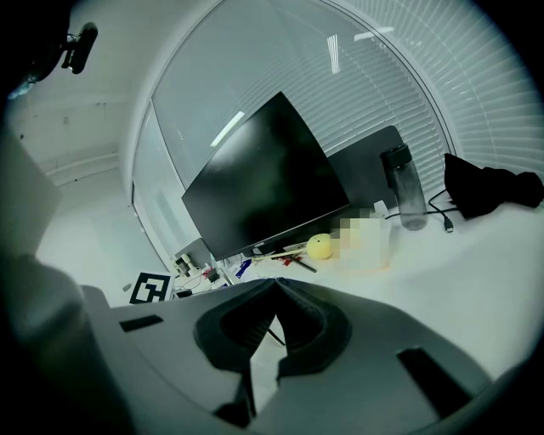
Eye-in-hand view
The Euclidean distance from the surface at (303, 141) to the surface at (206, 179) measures 361 mm.
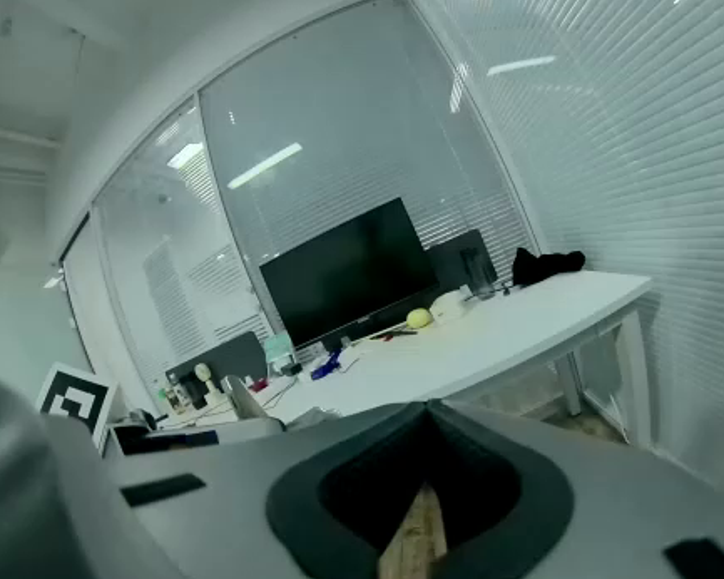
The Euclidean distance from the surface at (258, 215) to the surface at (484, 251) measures 1018 mm.
